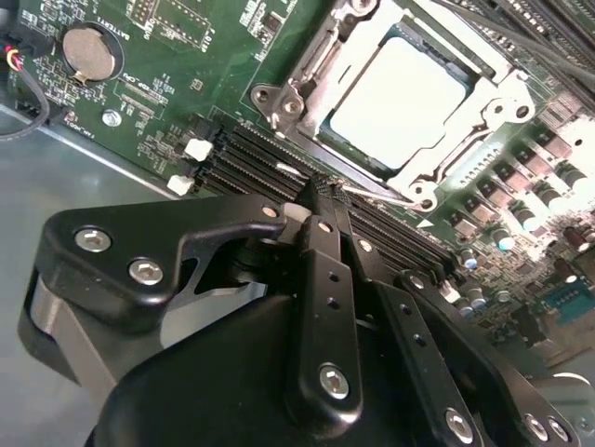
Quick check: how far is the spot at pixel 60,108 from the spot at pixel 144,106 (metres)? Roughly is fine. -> It comes to 0.04 m.
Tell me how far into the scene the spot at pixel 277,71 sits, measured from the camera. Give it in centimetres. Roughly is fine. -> 15 cm, roughly.
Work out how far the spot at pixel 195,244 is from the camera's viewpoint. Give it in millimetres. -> Depth: 87 mm.
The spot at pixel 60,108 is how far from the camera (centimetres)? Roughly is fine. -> 16 cm from the camera.
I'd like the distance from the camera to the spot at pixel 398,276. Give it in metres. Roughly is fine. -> Roughly 0.12 m from the viewpoint.
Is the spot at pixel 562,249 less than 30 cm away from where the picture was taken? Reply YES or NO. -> YES.
